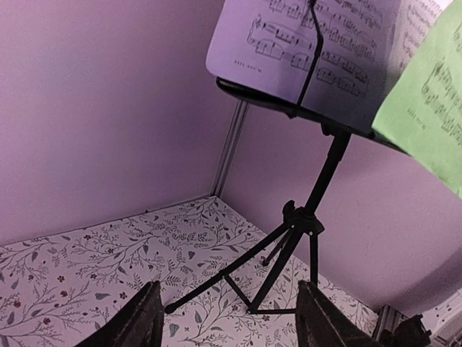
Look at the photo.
What's the offset between my fingertips and the green page at [421, 90], per axis of my own frame, in metres? Count left and down and forward as positive.
[-0.107, -0.083, 0.050]
What distance is the tripod leg at [289, 247] from the camera at, in metres?
0.393
The gripper needs to line up with the music stand at [300, 220]; what side-to-side move does that take, in metres? Positive means left.
-0.109
How far do the fingertips need to slide left or right to match up with the tripod leg at [289, 247], in metres? Use signs: + is left.
-0.102
How far away does the music stand at [300, 220] sit from the point where this was shot, in metres?
0.361
